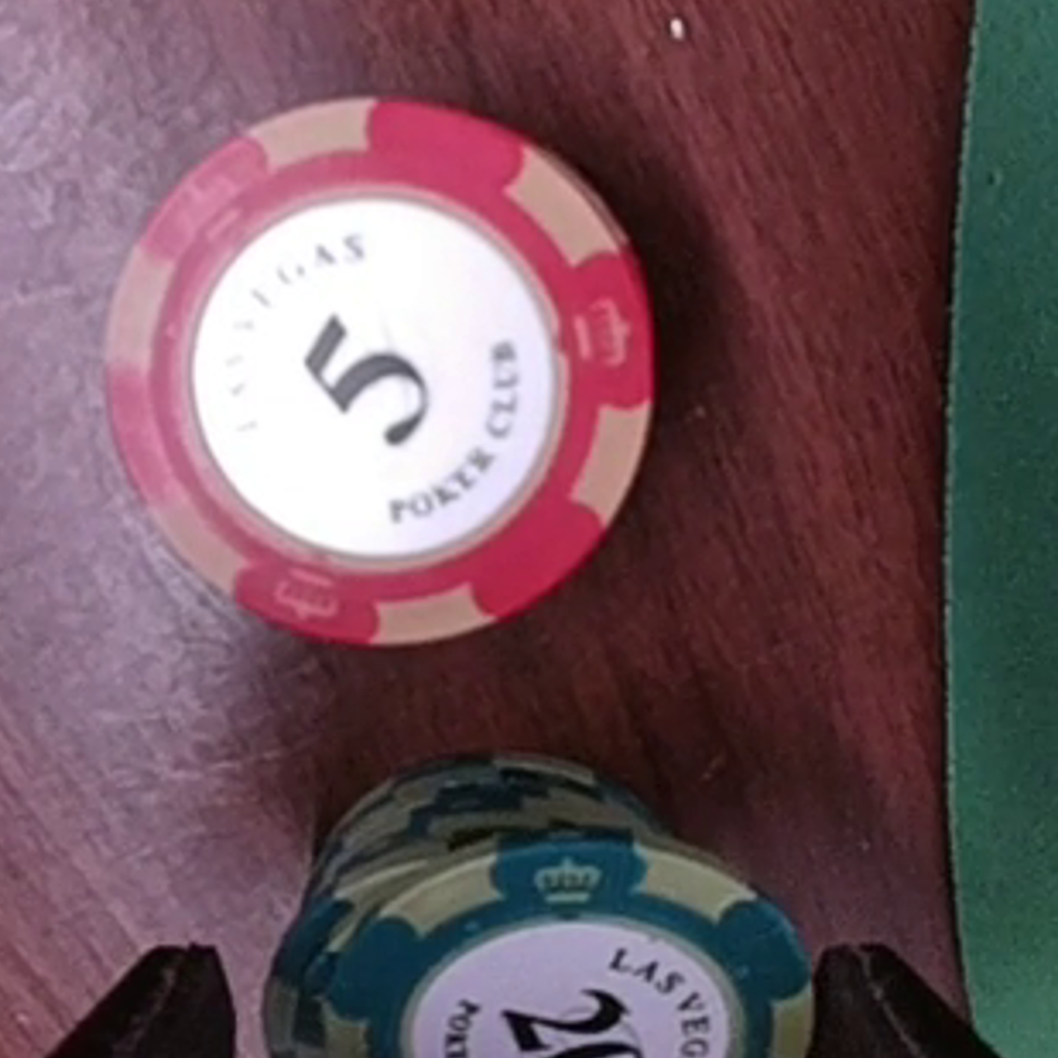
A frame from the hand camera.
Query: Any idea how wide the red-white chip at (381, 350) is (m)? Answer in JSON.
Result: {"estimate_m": 0.039}
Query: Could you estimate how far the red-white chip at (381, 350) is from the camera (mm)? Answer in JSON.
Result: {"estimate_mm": 81}
